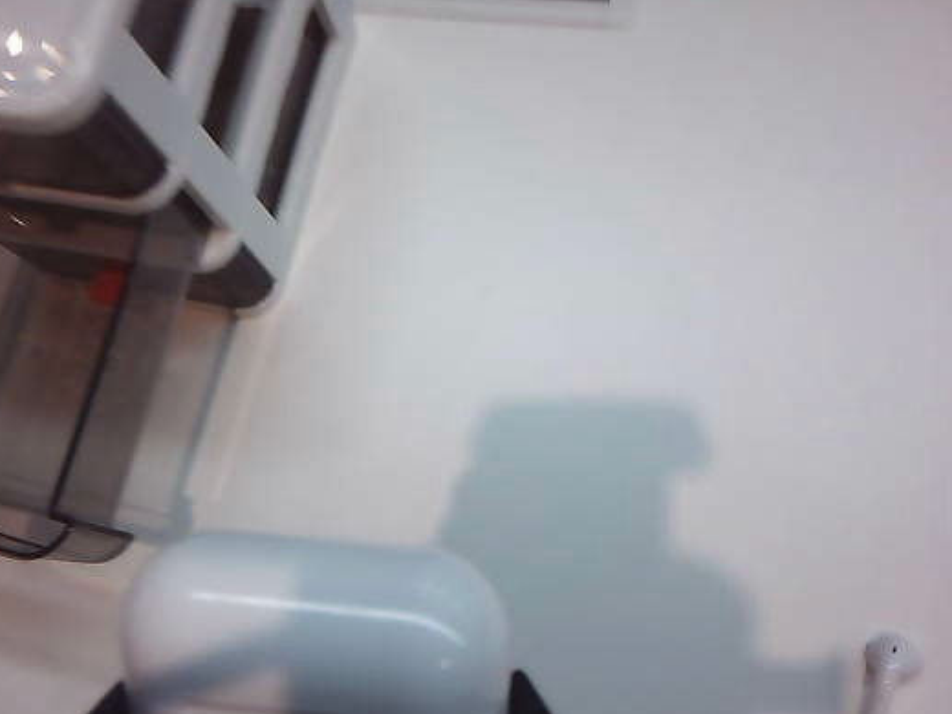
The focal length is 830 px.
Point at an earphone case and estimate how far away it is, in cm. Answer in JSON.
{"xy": [310, 683], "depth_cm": 8.2}
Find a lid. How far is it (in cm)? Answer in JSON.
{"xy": [310, 617], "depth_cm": 8.3}
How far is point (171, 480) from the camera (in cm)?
37.0
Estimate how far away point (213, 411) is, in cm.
37.5
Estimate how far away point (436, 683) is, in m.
0.081
